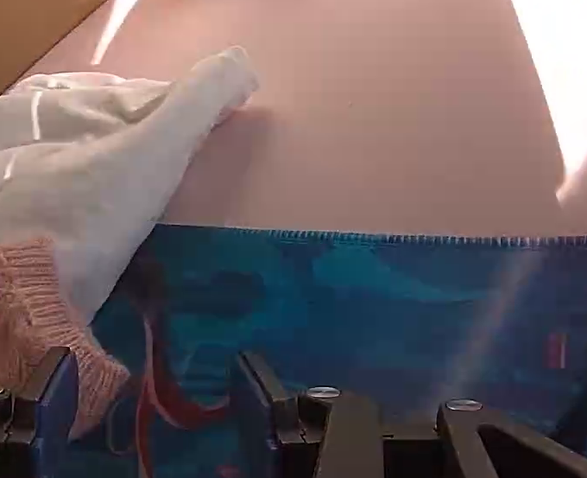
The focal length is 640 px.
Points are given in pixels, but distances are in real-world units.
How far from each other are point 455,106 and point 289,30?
0.364 feet

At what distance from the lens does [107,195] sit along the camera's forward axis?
0.212 metres

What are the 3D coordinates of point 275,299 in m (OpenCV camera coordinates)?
(-0.005, 0.018, 0.188)

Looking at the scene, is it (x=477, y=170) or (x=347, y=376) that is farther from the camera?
(x=477, y=170)

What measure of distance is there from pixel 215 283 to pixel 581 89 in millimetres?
131

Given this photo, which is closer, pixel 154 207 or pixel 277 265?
pixel 277 265

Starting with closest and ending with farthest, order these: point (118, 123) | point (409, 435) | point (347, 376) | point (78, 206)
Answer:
point (409, 435) → point (347, 376) → point (78, 206) → point (118, 123)

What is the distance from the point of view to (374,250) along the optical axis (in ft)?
0.603

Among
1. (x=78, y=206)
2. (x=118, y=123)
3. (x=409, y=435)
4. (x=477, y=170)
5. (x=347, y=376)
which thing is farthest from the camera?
(x=118, y=123)

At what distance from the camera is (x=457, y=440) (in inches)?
3.36

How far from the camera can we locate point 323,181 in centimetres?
21.3

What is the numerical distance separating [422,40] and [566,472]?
190 mm

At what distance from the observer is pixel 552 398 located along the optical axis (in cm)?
13.1

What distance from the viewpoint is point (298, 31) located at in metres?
0.283

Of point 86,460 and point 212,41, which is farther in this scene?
point 212,41

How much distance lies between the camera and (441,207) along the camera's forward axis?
182mm

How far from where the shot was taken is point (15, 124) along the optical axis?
1.025ft

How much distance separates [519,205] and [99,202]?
134 millimetres

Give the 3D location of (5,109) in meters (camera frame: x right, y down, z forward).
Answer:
(-0.156, -0.071, 0.323)

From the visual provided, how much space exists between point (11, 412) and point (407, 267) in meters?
0.111

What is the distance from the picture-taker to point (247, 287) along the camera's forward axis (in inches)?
7.73

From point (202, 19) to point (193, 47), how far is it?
1.04 inches

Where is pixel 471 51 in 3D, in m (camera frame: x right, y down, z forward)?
(0.066, -0.065, 0.218)
